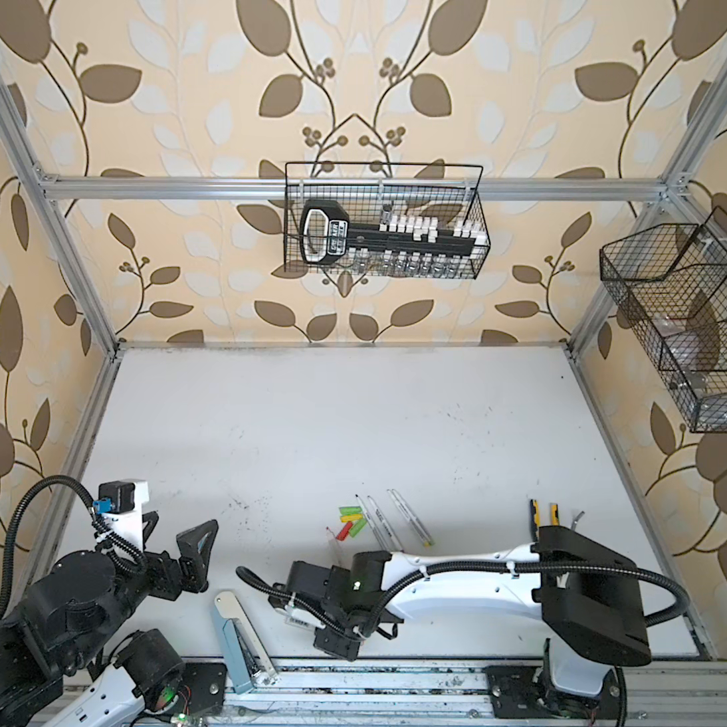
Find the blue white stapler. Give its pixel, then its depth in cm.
(250, 666), 75.3 cm
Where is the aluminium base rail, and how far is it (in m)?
(269, 708), 0.737 m
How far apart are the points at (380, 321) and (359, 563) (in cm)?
74.3
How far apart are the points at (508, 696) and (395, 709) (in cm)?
17.2
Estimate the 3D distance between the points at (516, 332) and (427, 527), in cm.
60.9
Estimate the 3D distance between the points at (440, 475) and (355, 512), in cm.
19.5
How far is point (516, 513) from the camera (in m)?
0.94
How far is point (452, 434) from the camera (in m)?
1.08
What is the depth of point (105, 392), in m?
1.19
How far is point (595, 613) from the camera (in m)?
0.44
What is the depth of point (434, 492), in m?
0.97
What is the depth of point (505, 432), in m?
1.07
